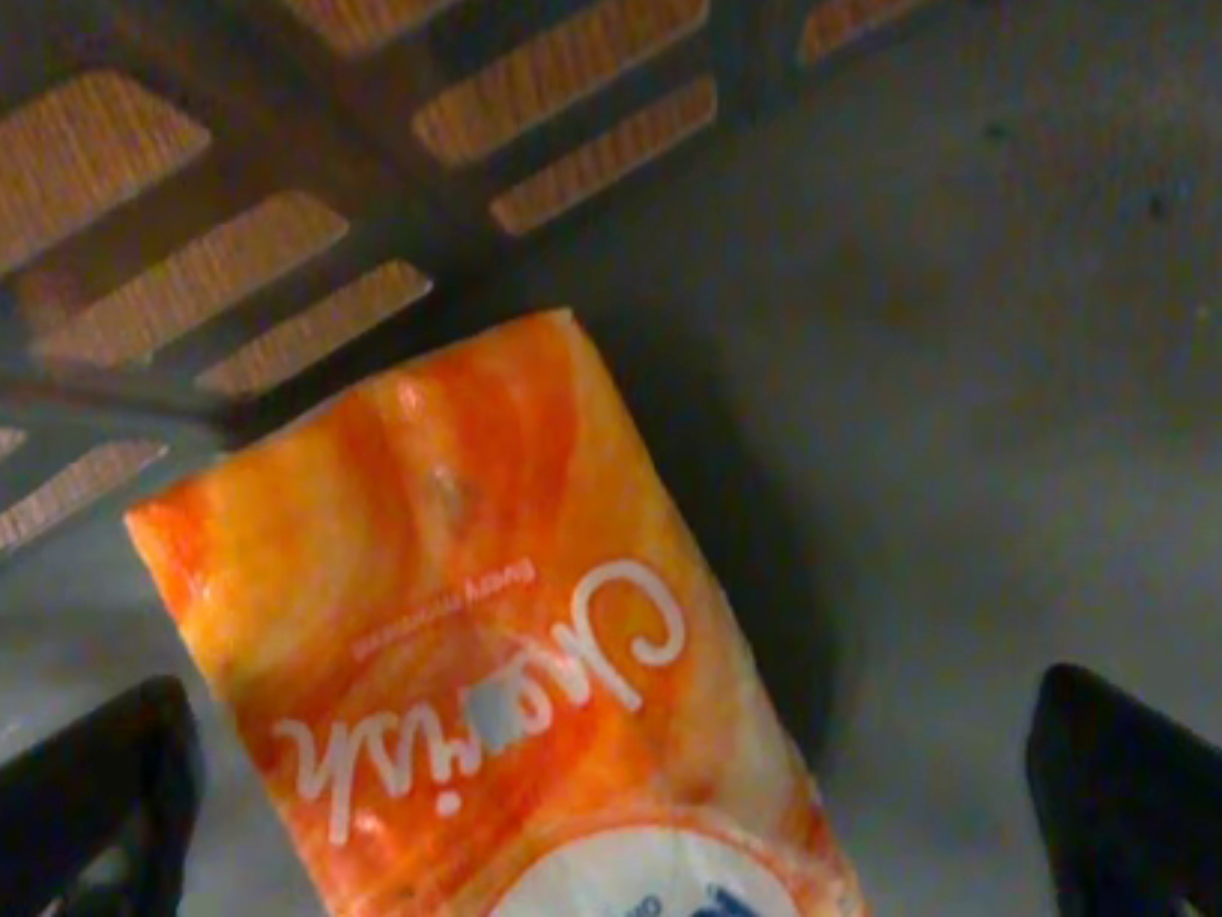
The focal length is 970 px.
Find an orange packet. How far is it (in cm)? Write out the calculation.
Pixel: (473, 622)
Edges: (283, 818), (721, 593)
Span in the image = √((721 - 283)² + (818 - 593)²) = 492 px
Actual span ≈ 4.4 cm
Distance = focal length × actual span / span in the image = 970 × 4.4 / 492 = 8.7 cm
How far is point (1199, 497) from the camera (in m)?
0.116
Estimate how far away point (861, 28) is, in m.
0.107
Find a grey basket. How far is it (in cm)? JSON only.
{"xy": [1157, 291], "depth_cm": 11.7}
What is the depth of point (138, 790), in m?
0.084
